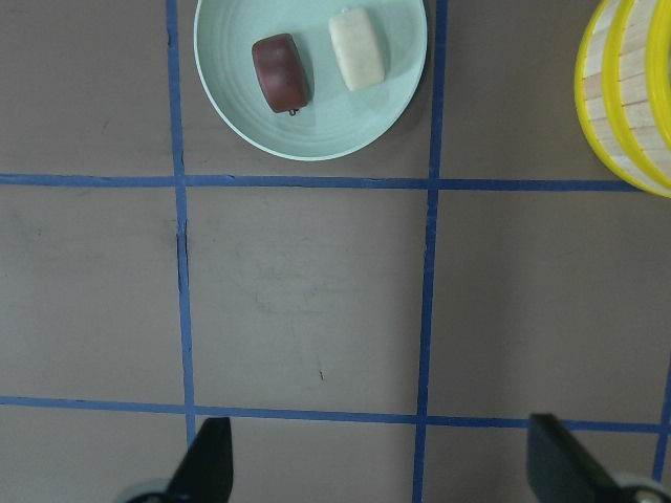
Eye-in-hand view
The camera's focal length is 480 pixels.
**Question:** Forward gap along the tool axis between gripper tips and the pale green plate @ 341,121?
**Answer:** 12 inches

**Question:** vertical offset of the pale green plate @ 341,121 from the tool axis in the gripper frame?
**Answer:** 6 inches up

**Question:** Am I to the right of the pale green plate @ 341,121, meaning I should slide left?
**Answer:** yes

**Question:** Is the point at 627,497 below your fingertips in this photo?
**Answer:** yes

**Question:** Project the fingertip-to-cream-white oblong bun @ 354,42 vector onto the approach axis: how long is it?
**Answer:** 11 inches

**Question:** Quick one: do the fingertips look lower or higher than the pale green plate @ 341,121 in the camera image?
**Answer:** lower

